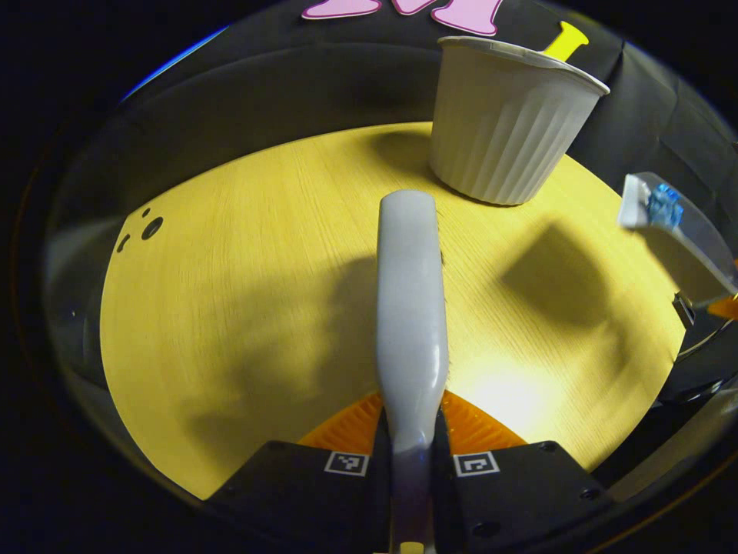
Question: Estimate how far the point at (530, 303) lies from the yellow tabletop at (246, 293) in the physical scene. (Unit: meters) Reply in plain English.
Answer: Taking depth into account, the yellow tabletop at (246, 293) and the point at (530, 303) are 0.242 metres apart.

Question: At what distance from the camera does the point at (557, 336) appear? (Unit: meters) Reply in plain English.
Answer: Along the camera's viewing axis, the point at (557, 336) is 0.157 metres out.

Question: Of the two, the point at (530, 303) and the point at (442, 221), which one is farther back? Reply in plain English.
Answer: Between the point at (442, 221) and the point at (530, 303), the one that lies farther from the camera is the point at (442, 221).

